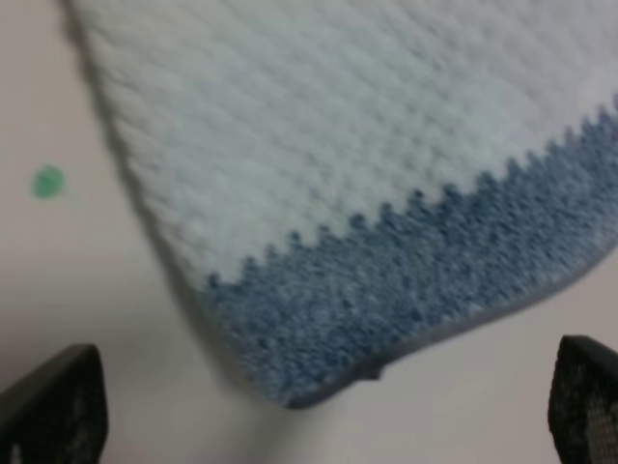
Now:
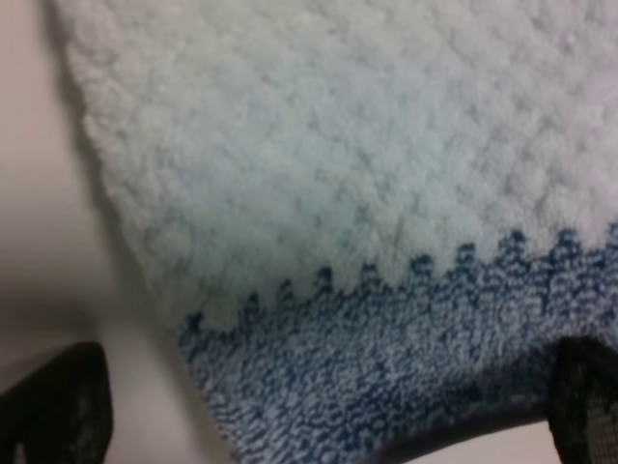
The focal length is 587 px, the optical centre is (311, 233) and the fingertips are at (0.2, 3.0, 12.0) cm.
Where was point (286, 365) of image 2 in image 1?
[279, 308]
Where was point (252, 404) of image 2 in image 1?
[259, 338]
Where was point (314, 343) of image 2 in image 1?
[297, 290]
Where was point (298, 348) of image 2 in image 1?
[286, 295]
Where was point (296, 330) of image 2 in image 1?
[283, 280]
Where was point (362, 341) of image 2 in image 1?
[329, 284]
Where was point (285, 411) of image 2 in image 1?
[283, 342]
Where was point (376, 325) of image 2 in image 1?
[336, 269]
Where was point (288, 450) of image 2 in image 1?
[287, 370]
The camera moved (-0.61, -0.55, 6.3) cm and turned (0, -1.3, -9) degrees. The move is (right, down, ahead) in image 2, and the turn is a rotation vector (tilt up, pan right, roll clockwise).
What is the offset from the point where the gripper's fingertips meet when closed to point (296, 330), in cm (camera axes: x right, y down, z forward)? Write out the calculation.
Same point in image 1: (283, 280)
Lens distortion: small
Corrected for the turn = (283, 280) rotated by (0, 1.3, 9) degrees = (289, 276)
Disparity in y = 276 - 330 = -54 px
Pixels from centre = 276 - 233 = 43 px
Depth = (focal length × move down - pixels from centre × move ahead) / disparity = (587 × (-0.55) - 43 × 6.3) / (-54) = (-322.85 - 270.9) / (-54) = -593.75 / (-54) = 11.0 cm
Right of the camera = (x - centre x) × depth / focal length = (296 - 311) × 11.0 / 587 = -0.3 cm
Down from the camera = (y - centre y) × depth / focal length = (330 - 233) × 11.0 / 587 = 1.8 cm
From the fingertips = (right, down, depth) - fingertips = (-0.3, 1.8, 11.0) - (0.2, 3.0, 12.0) = (-0.5, -1.2, -1.0) cm
Would the fingertips close on that exact spot? maybe
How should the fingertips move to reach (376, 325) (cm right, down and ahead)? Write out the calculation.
Same point in image 1: (336, 269)
Lens distortion: small
Corrected for the turn = (336, 269) rotated by (0, 1.3, 9) degrees = (343, 274)
Disparity in y = 274 - 325 = -51 px
Pixels from centre = 274 - 233 = 41 px
Depth = (focal length × move down - pixels from centre × move ahead) / disparity = (587 × (-0.55) - 41 × 6.3) / (-51) = (-322.85 - 258.3) / (-51) = -581.15 / (-51) = 11.4 cm
Right of the camera = (x - centre x) × depth / focal length = (376 - 311) × 11.4 / 587 = 1.3 cm
Down from the camera = (y - centre y) × depth / focal length = (325 - 233) × 11.4 / 587 = 1.8 cm
From the fingertips = (right, down, depth) - fingertips = (1.3, 1.8, 11.4) - (0.2, 3.0, 12.0) = (1.1, -1.2, -0.6) cm
Would the fingertips close on that exact spot? maybe
